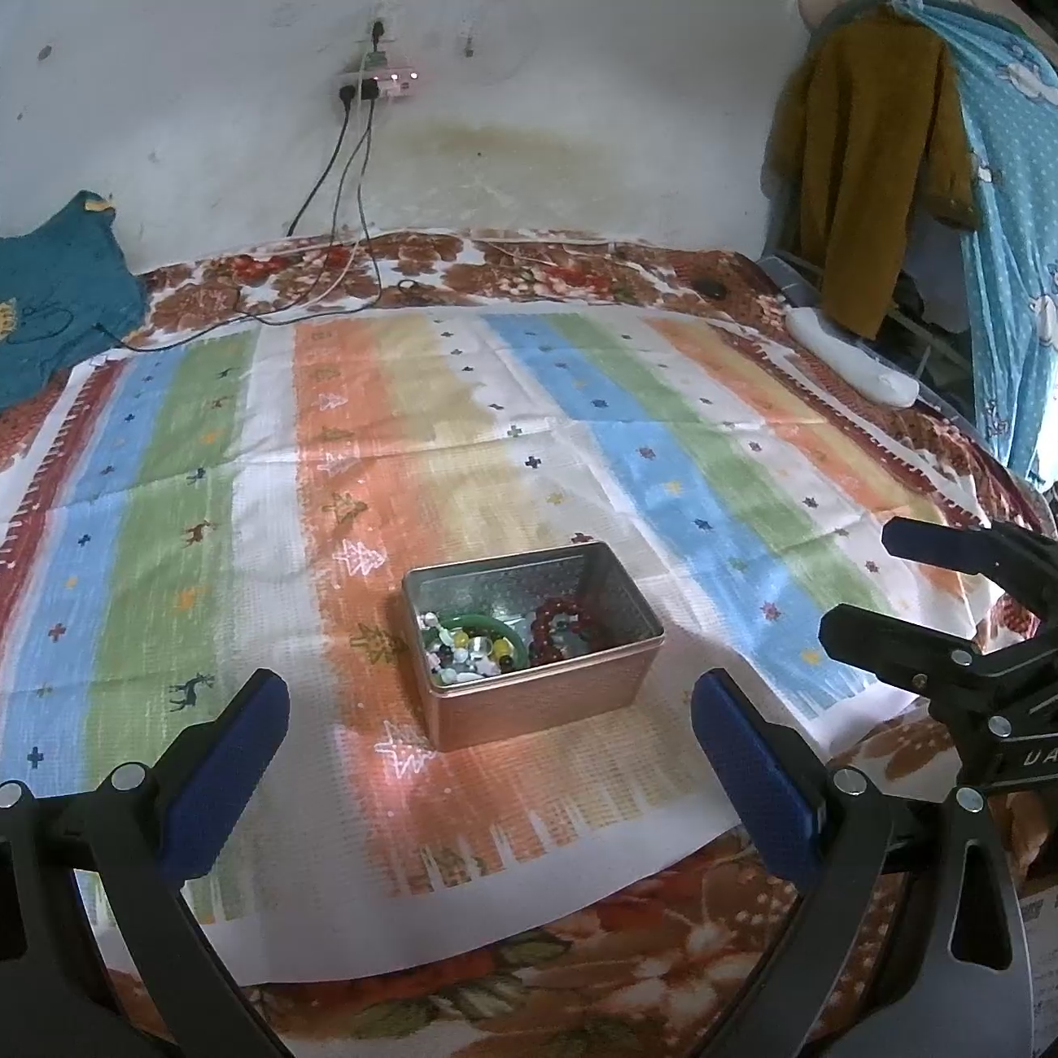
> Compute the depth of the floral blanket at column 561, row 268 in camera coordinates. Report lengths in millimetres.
approximately 994mm
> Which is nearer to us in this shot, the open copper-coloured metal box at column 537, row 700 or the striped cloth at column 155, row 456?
the open copper-coloured metal box
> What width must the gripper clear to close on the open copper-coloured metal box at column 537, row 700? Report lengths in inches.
approximately 4.5in
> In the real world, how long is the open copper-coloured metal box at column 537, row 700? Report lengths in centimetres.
approximately 16.8cm
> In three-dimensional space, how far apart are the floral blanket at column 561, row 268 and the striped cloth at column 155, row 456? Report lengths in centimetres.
approximately 90.9cm
